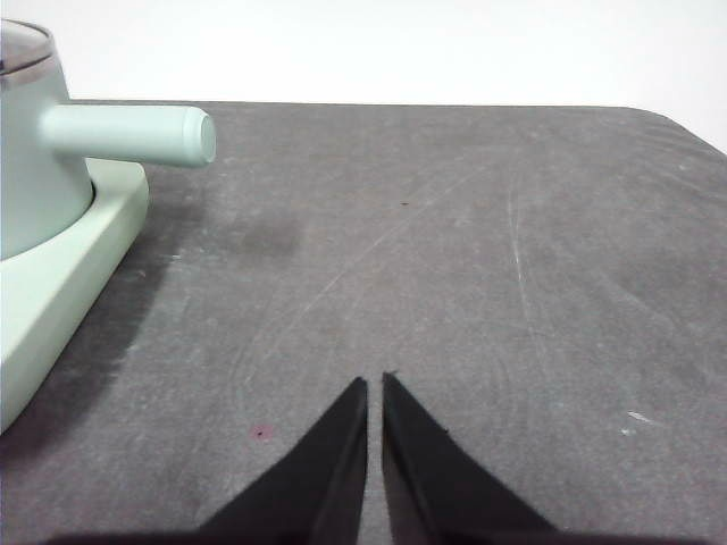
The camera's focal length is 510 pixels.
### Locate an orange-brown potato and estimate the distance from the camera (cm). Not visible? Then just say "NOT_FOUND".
NOT_FOUND

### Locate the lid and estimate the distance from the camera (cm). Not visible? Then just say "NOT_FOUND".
column 24, row 52, 25 centimetres

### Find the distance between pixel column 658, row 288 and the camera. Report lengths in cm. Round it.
36 centimetres.

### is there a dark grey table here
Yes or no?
Yes.

